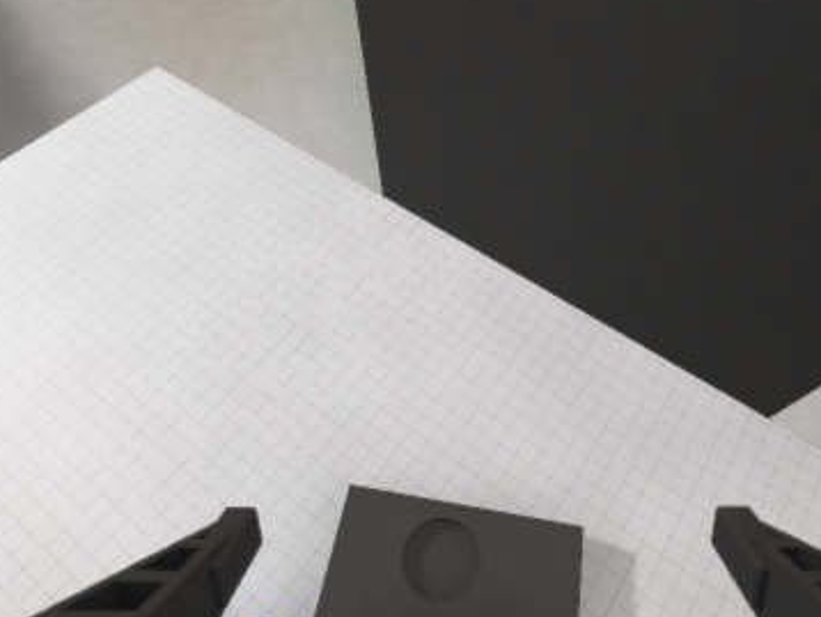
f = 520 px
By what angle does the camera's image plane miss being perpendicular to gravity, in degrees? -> 32 degrees.
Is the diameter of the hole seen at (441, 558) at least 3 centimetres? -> Yes.
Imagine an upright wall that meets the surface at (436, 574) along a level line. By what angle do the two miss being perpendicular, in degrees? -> 0 degrees.
